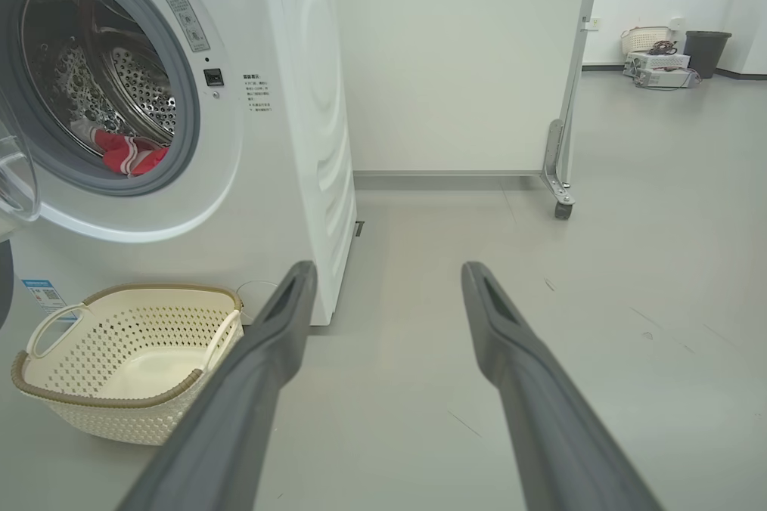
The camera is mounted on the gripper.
1. The dark bin width?
(a) 5.3 centimetres
(b) 24.0 centimetres
(c) 11.3 centimetres
(b)
2. Guess how far the dark bin is from the lens.
(a) 412.1 centimetres
(b) 124.3 centimetres
(c) 226.4 centimetres
(d) 68.3 centimetres
(c)
3. What's the camera depth reading for the white front-loading washing machine?
(a) 46.0 centimetres
(b) 146.8 centimetres
(c) 262.1 centimetres
(d) 82.2 centimetres
(a)
4. What's the depth to the basket @ <120, 376>?
(a) 64.6 centimetres
(b) 418.1 centimetres
(c) 224.3 centimetres
(d) 120.4 centimetres
(a)
